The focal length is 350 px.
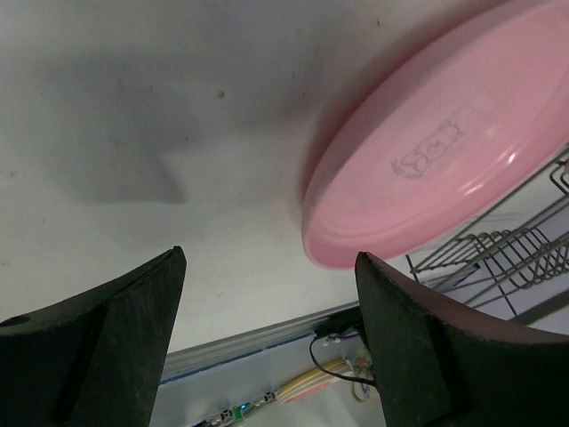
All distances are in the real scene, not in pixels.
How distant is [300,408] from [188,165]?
138.9 cm

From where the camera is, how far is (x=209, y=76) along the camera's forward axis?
118 mm

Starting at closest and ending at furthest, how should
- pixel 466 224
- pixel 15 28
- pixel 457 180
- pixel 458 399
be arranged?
1. pixel 458 399
2. pixel 15 28
3. pixel 457 180
4. pixel 466 224

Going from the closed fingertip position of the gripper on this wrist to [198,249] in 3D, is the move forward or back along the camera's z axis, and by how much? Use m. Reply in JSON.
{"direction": "forward", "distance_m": 0.055}

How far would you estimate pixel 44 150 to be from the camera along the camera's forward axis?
11.5cm

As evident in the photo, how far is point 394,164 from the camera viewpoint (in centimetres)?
21.6

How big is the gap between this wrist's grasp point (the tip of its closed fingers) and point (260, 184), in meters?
0.044

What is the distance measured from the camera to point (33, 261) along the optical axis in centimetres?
15.5

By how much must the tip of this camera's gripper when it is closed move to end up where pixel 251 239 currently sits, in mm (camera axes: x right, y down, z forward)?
(-14, -3, 71)

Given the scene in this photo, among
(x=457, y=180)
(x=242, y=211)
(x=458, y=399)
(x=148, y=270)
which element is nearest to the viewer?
(x=458, y=399)

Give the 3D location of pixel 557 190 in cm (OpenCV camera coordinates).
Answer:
(35.1, -3.2, 43.9)

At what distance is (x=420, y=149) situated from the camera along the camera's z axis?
0.215 m

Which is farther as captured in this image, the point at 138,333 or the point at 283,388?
the point at 283,388

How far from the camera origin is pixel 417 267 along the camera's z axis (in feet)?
1.487

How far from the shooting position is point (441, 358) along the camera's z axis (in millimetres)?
69

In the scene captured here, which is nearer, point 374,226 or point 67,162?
point 67,162

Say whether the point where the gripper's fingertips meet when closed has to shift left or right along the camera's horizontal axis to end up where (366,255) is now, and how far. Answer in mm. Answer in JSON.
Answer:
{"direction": "right", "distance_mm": 39}

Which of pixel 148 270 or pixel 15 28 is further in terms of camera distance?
pixel 148 270

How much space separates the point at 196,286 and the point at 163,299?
0.120m

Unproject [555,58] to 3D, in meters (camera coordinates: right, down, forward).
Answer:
(0.151, -0.087, 0.191)

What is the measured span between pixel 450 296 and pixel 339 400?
66.3cm

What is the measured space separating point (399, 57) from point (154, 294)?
135 mm

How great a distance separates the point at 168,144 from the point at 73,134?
0.032 m

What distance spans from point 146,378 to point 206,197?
0.279 ft

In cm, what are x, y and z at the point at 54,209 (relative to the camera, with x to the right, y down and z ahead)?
(-9.0, -0.2, 13.6)

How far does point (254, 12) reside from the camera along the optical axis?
10.7cm

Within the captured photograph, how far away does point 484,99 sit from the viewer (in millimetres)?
198
